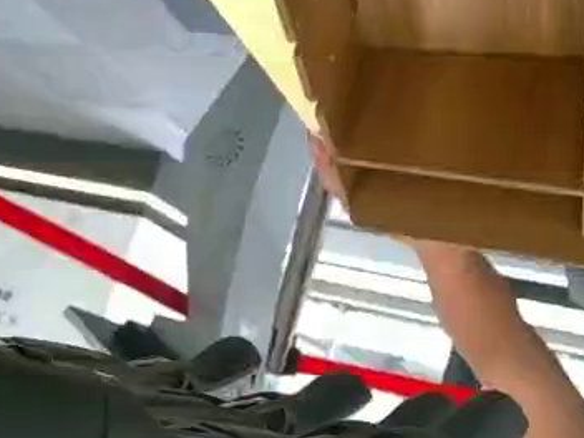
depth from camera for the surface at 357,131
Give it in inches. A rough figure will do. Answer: 11 inches or so.
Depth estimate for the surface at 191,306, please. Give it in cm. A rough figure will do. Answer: Around 139 centimeters.
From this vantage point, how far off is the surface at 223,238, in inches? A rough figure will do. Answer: I'd estimate 56 inches.
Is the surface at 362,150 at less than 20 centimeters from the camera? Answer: no
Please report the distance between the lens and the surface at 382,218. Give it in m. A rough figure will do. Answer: Somewhere near 0.29 meters.
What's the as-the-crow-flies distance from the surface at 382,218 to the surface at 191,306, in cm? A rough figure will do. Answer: Just about 113 centimeters.
